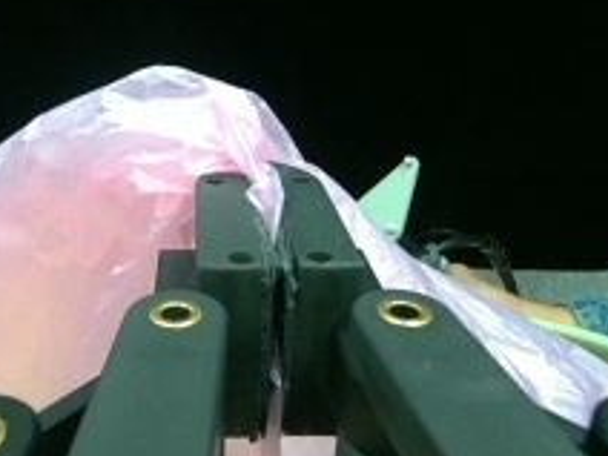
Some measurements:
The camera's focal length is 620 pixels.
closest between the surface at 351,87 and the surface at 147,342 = surface at 147,342
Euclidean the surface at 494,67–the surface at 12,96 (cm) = 99
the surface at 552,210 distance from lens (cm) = 127
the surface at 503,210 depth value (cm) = 129
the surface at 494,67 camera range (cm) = 113
